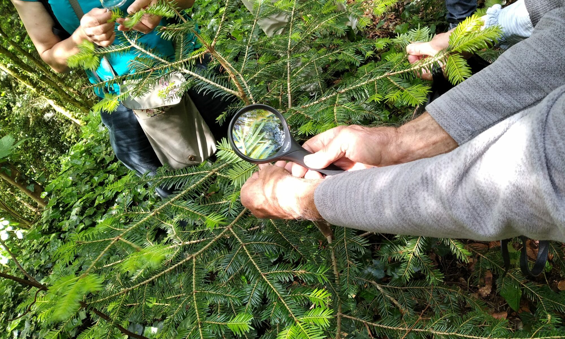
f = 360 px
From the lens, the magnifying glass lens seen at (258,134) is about 0.564 m away.
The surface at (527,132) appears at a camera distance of 0.305 m.
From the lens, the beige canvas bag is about 0.745 m away.
